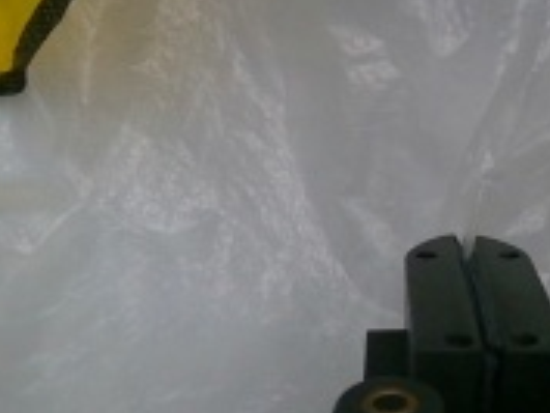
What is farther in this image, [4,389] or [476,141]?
[476,141]

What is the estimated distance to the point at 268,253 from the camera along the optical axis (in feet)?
0.421

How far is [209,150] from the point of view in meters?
0.146

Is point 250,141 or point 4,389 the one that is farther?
point 250,141

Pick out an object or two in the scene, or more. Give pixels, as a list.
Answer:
- crinkled film [480,107]

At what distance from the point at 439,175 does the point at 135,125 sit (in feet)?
0.215

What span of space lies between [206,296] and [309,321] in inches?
0.73

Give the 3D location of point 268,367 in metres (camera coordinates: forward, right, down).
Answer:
(0.113, -0.001, 0.027)

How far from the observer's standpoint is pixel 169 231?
13.2 centimetres

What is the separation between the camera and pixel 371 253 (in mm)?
129

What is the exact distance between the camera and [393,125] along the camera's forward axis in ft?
0.490

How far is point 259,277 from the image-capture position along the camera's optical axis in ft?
0.410

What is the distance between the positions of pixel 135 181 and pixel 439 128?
2.55 inches

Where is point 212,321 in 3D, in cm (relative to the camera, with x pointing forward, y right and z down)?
(11.9, -1.0, 2.0)

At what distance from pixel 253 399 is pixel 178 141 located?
0.061 meters

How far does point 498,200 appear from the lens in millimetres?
134

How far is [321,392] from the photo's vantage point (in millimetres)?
109
